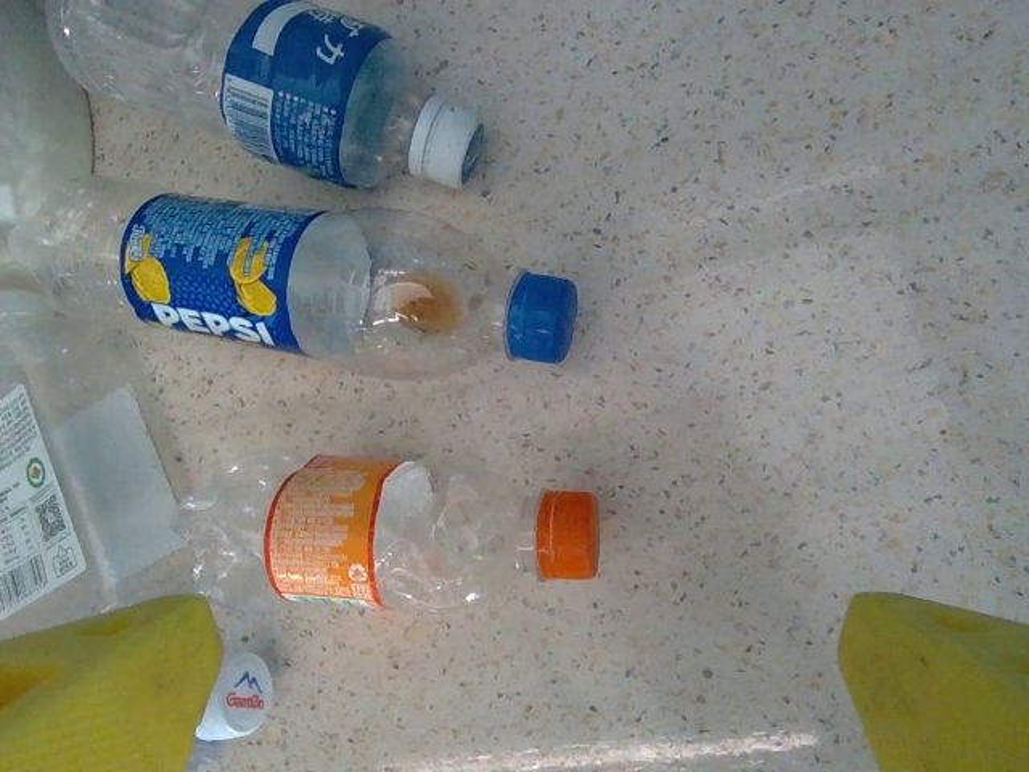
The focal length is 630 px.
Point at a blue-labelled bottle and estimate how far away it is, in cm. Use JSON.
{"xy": [383, 293], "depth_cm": 20.8}
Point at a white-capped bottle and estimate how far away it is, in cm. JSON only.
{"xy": [309, 84], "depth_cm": 22.1}
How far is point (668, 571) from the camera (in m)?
0.238
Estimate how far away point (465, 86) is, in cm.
26.7
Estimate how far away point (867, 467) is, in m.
0.221
